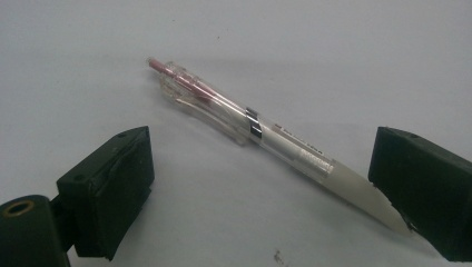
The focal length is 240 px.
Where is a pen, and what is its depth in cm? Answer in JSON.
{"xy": [238, 120], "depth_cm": 11.0}
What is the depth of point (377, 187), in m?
0.089
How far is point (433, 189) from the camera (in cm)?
6.8
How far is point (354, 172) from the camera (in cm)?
10.0
